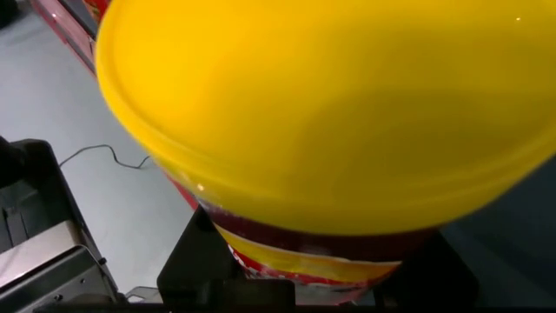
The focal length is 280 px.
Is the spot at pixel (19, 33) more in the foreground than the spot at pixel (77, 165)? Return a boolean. false
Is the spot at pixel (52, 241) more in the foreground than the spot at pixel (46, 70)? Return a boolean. true
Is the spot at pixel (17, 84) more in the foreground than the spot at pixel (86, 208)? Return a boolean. false
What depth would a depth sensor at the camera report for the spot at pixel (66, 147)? 4.9 feet
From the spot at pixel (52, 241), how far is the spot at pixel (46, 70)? 6.0 feet
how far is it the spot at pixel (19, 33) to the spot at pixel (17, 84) 1.7 feet
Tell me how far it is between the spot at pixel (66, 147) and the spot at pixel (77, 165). 0.5 feet
